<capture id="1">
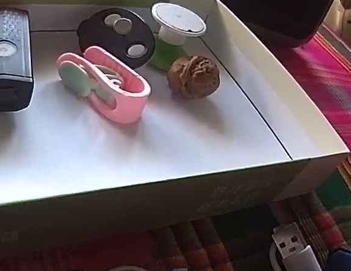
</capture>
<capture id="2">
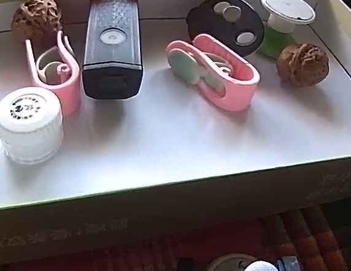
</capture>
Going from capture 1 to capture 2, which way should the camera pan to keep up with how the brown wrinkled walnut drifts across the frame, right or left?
Right
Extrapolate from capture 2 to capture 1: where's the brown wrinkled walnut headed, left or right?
Left
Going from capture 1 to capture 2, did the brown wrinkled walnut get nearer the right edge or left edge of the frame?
Right edge
